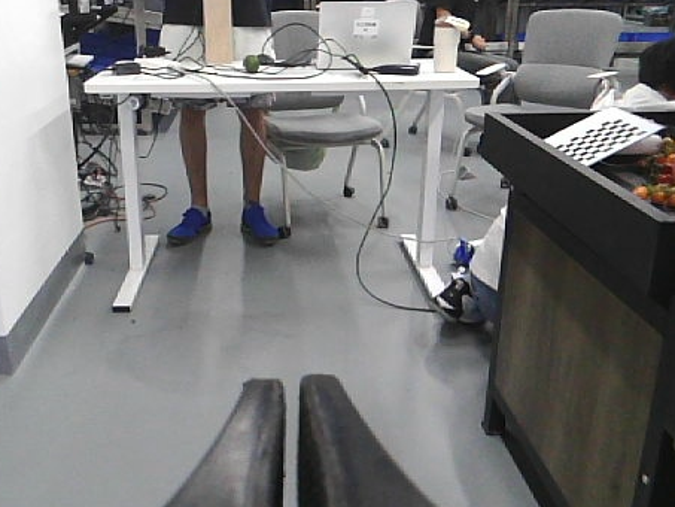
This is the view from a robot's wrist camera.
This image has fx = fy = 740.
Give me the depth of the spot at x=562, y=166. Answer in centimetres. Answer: about 126.0 centimetres
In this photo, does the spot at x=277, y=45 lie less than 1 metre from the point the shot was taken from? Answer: no
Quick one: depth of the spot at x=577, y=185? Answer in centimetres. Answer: about 120.8 centimetres
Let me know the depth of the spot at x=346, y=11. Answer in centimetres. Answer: about 237.5 centimetres
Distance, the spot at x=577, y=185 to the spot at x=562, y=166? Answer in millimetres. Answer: about 64 millimetres
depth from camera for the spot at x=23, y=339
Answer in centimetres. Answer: about 198.7 centimetres
